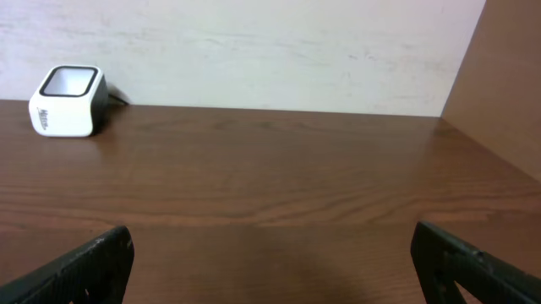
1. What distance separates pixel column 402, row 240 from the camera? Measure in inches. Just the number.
12.0
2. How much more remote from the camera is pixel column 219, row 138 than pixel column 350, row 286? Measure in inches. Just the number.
8.6
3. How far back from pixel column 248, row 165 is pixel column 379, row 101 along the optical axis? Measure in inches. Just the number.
7.8
